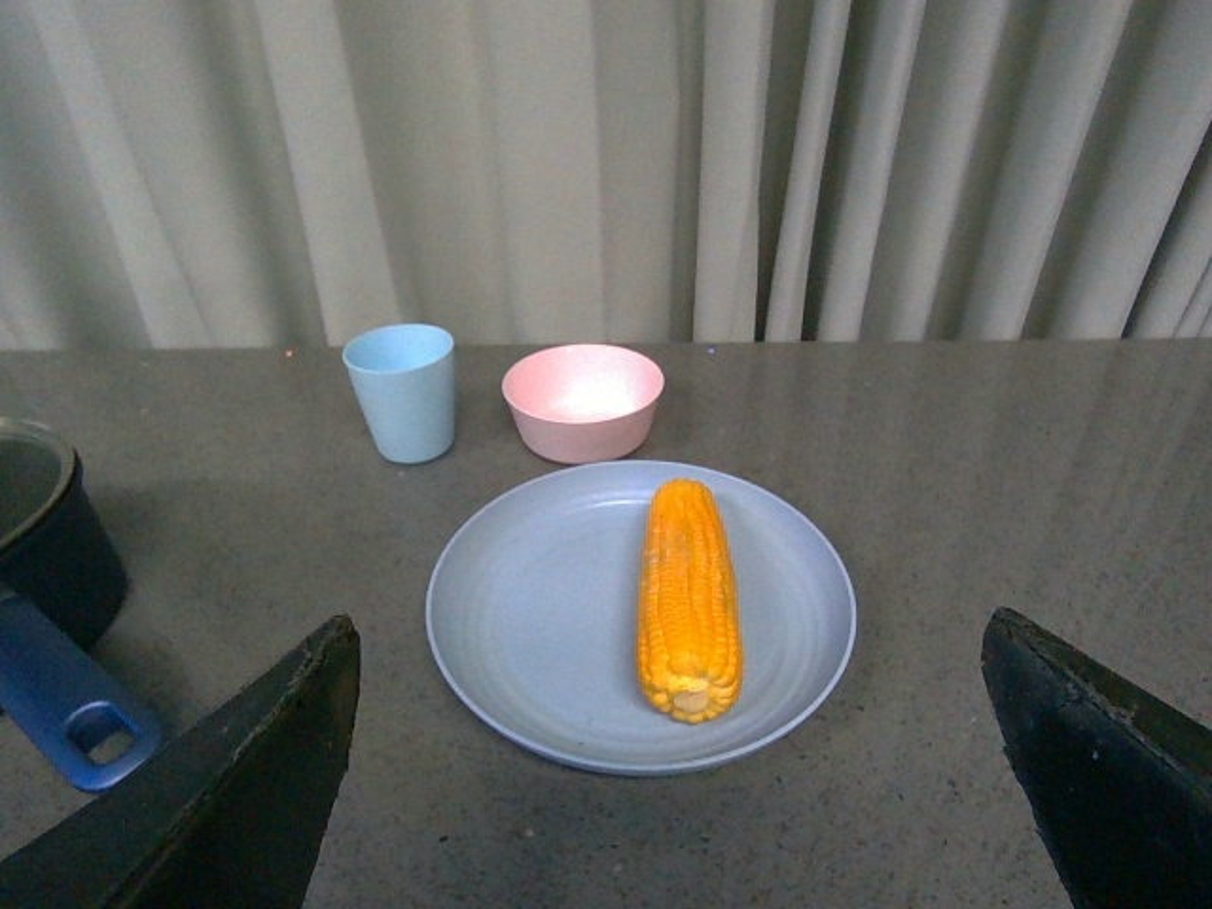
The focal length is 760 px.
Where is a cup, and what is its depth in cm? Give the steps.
Location: (423, 411)
Endpoints: (398, 324), (398, 463)
Size in pixels = 463 - 324 = 139 px
True size ~ 10.2 cm
Depth = focal length * true size / size in pixels = 760 * 10.2 / 139 = 55.8 cm
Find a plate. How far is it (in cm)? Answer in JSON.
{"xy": [533, 586], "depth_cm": 43.1}
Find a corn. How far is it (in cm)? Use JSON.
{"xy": [688, 635], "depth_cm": 34.3}
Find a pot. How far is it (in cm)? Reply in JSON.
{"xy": [95, 730], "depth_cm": 26.2}
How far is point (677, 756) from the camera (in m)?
0.335
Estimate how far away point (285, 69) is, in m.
0.572
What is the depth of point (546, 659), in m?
0.388
